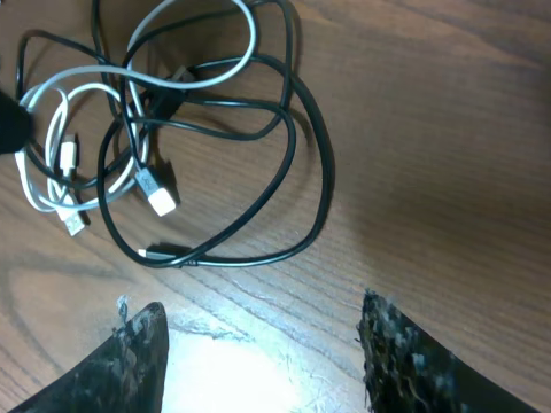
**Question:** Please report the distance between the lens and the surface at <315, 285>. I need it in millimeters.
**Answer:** 196 mm

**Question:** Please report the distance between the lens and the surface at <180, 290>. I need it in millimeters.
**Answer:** 212 mm

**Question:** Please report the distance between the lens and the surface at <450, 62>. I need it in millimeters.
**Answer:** 195 mm

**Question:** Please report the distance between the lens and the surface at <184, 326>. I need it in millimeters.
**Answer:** 209 mm

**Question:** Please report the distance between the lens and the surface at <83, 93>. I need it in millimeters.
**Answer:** 246 mm

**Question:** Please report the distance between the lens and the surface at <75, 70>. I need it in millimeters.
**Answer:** 224 mm

